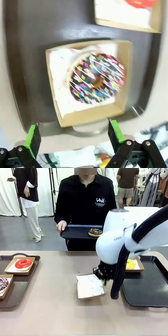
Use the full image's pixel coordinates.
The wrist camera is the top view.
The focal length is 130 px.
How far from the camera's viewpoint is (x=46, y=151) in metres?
0.303

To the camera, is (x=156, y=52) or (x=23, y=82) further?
(x=156, y=52)

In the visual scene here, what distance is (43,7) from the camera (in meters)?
0.166

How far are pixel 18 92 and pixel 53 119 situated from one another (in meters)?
0.101

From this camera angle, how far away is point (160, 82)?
0.306 meters

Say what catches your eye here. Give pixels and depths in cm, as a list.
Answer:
- dark purple sprinkled donut (96, 77): 19.5 cm

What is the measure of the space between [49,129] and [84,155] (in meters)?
0.286

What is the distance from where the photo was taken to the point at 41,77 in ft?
0.703

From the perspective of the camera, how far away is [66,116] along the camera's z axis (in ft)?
0.770

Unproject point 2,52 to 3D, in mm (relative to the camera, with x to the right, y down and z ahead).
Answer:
(-137, -54, 179)

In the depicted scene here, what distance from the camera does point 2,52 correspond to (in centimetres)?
17.8

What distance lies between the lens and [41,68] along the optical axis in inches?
8.19

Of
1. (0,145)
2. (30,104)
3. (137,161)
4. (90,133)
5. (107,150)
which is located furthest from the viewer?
(0,145)

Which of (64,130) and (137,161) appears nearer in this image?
(137,161)

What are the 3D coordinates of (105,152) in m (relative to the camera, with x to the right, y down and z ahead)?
(0.121, 0.368, 0.614)

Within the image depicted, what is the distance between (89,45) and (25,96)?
0.146 meters

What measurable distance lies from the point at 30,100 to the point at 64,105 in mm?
66

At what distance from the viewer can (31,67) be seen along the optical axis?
202mm
